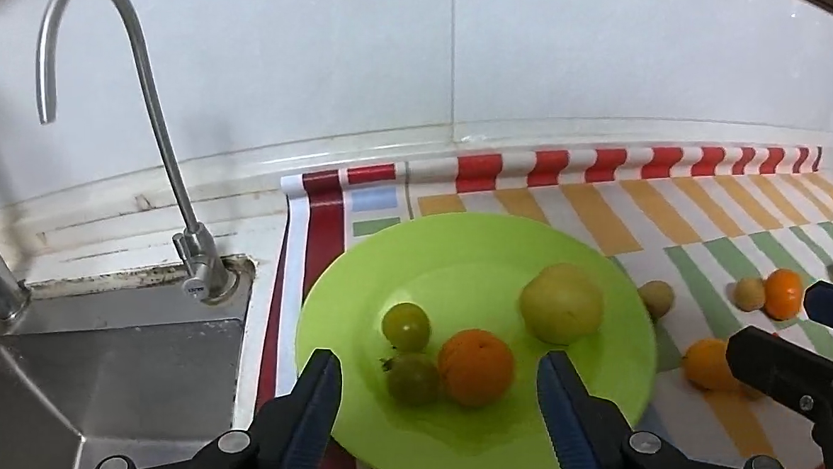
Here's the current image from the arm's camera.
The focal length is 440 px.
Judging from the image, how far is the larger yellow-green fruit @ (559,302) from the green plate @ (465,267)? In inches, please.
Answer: 3.7 inches
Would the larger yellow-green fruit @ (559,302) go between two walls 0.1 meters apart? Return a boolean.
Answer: true
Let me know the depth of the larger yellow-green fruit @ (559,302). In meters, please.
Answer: 0.240 meters
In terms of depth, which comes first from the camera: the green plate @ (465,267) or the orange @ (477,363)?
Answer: the orange
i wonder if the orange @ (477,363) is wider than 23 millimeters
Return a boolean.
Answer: true
